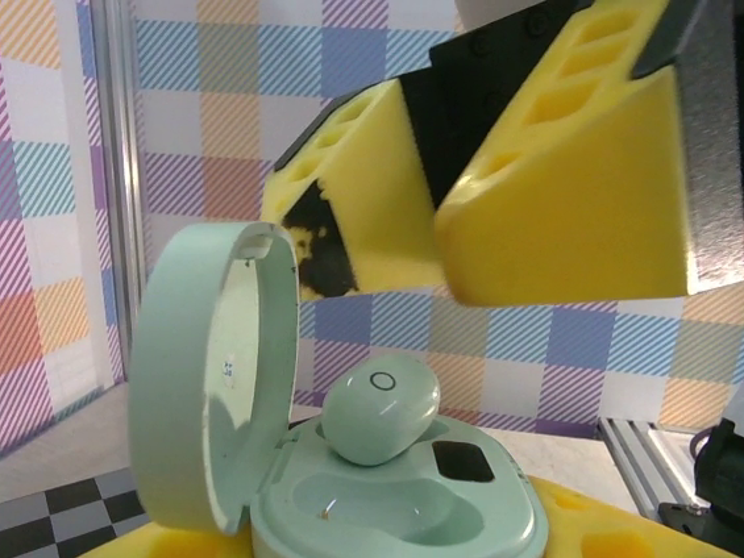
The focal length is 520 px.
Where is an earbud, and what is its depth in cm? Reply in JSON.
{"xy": [382, 404], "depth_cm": 7.6}
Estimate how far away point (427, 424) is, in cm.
8.1
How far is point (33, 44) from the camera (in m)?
0.606
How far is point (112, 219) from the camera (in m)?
0.766
